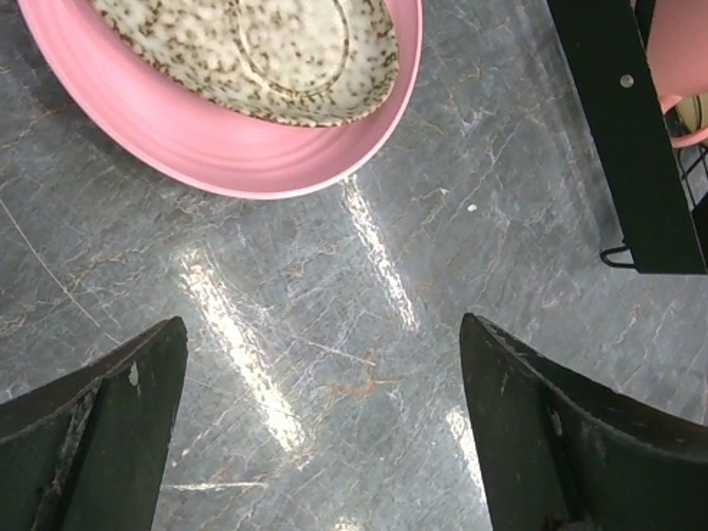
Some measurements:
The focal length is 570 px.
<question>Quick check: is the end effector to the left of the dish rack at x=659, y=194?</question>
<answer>yes</answer>
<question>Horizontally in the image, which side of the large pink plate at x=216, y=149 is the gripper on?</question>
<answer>right</answer>
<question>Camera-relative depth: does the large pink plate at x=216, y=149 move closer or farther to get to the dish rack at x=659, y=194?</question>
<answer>farther</answer>
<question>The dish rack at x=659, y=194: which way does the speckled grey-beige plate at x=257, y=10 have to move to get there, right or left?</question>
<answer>right</answer>
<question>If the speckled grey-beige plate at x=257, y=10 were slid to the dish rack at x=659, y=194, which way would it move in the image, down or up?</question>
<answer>down</answer>
